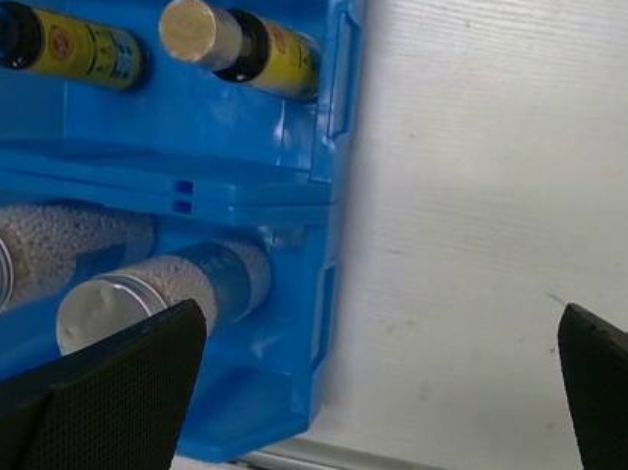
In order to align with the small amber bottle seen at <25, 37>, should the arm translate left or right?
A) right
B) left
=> B) left
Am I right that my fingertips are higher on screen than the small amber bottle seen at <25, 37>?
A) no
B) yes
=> A) no
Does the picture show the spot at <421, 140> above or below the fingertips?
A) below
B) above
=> B) above
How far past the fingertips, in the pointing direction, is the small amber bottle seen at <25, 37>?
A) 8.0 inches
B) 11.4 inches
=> A) 8.0 inches
